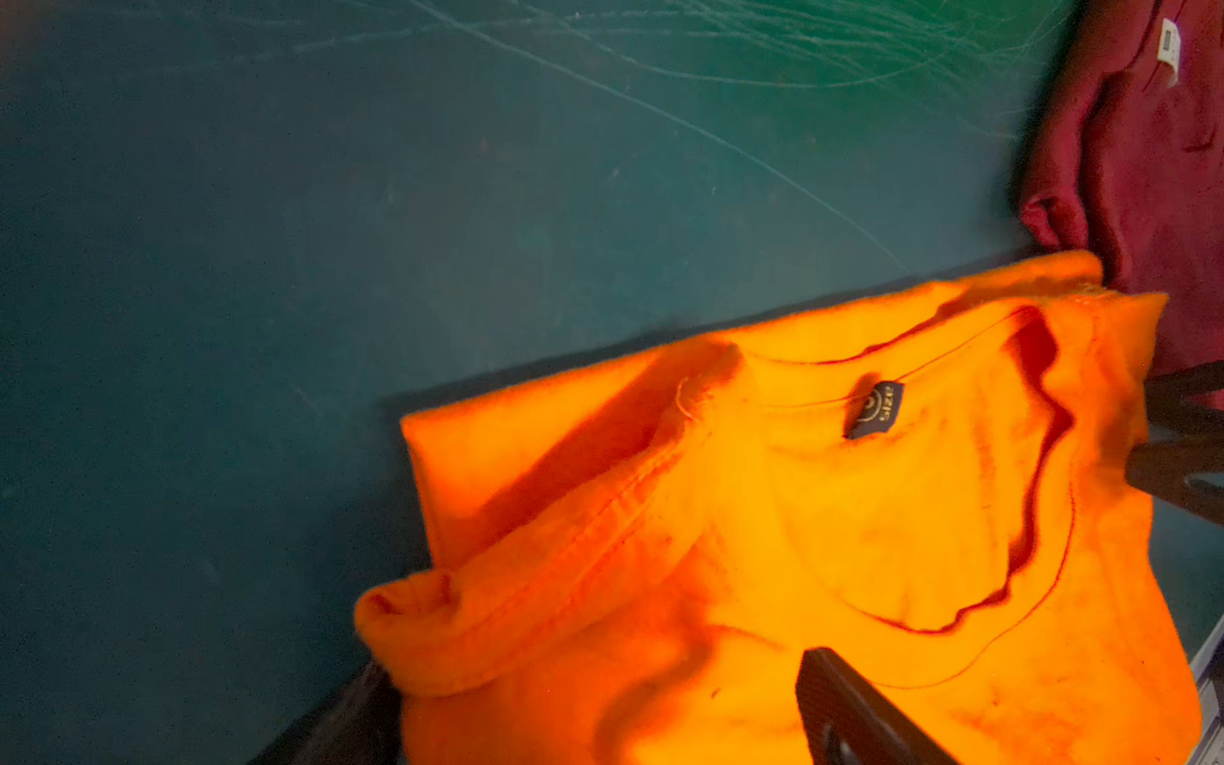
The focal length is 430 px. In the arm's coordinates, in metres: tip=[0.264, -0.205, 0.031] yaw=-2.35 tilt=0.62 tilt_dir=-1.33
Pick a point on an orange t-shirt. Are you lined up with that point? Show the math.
Orange t-shirt: pixel (669, 530)
Going straight down, the gripper lands at: (605, 644)
Offset right in the picture ≈ 0.014 m
Offset up in the picture ≈ 0.023 m
Picture right, in the arm's axes = (cos(yaw), sin(yaw)) = (cos(-2.35), sin(-2.35)) = (-0.703, -0.711)
Picture up, in the arm's axes = (-sin(yaw), cos(yaw)) = (0.711, -0.703)
Move = offset right * picture right + offset up * picture up = 0.014 * (-0.703, -0.711) + 0.023 * (0.711, -0.703) = (0.007, -0.026) m
Target = tip + move = (0.264, -0.205) + (0.007, -0.026) = (0.271, -0.231) m
Distance to move = sqrt(0.007^2 + (-0.026)^2) = 0.027 m
Lined up (within 0.02 m)? 0.027 >= 0.02, so no
